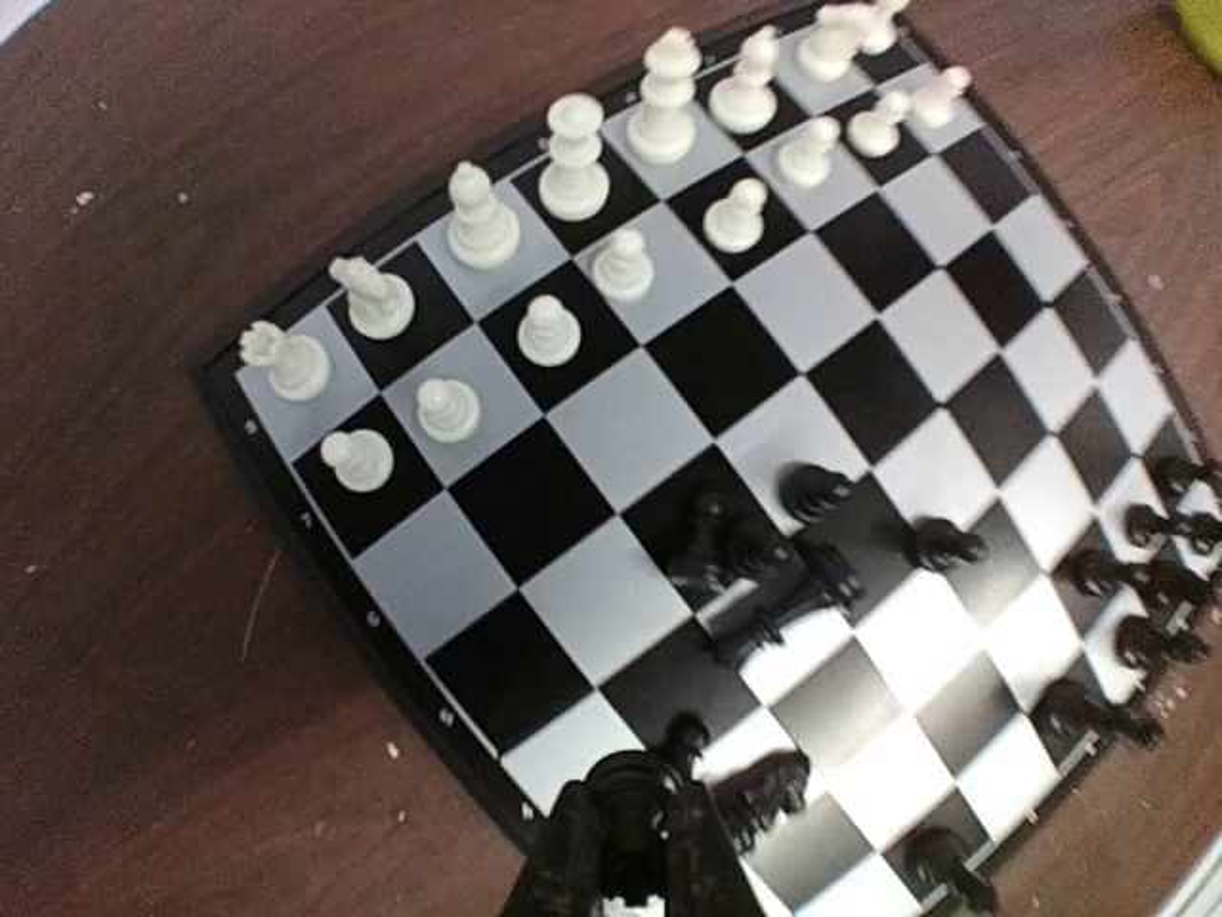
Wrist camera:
Based on this photo, what's the distance between the black pawn at (812, 491) and the small checkered board at (923, 335)? Answer: 6.3 cm
Give the depth of the black pawn at (812, 491) relative to the camera. Answer: 16.1 cm
The black pawn at (812, 491): how wide? Answer: 1.5 cm
